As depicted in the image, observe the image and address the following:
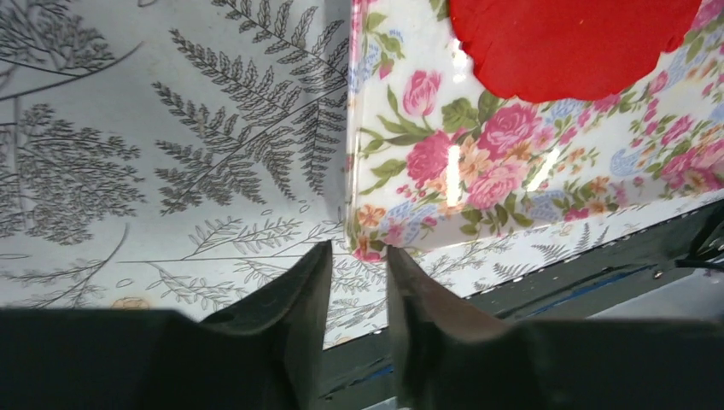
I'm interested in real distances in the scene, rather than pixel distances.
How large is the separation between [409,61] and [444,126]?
36mm

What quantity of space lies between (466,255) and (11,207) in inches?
8.69

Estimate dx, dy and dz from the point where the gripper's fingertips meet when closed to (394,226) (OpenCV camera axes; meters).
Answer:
(0.018, -0.009, 0.042)

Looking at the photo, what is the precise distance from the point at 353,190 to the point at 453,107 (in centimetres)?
5.6

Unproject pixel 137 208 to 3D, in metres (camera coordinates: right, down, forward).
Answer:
(-0.089, 0.000, 0.143)

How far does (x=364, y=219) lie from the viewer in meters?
0.18

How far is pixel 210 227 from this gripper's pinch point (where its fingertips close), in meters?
0.07

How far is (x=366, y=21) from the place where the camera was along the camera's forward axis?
123 millimetres

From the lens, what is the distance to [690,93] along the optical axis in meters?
0.20

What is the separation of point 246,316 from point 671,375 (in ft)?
0.22

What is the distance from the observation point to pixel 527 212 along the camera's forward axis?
21.3 centimetres

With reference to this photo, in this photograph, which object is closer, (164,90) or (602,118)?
(164,90)

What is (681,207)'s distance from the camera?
0.29 meters

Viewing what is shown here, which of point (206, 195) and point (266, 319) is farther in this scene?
point (206, 195)

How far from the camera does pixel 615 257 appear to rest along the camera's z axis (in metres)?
0.31

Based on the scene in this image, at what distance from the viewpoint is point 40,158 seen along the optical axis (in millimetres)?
120

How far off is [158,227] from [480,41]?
0.15 meters

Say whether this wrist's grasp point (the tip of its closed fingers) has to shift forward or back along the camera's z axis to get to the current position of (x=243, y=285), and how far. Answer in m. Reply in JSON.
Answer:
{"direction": "forward", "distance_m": 0.040}

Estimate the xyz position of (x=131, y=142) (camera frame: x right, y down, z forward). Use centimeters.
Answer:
(-8.0, -2.3, 12.6)

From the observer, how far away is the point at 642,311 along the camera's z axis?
0.42 metres

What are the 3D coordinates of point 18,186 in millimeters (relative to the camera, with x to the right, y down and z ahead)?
(-118, -8, 124)

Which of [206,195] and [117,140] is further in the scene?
[206,195]

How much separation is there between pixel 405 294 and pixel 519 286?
227 millimetres

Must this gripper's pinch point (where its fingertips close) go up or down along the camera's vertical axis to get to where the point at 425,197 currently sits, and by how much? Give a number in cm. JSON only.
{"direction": "up", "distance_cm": 2.4}

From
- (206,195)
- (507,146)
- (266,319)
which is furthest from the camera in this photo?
(507,146)

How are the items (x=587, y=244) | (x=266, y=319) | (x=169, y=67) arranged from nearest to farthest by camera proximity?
(x=266, y=319), (x=169, y=67), (x=587, y=244)

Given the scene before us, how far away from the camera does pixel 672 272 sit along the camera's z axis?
37.0 cm
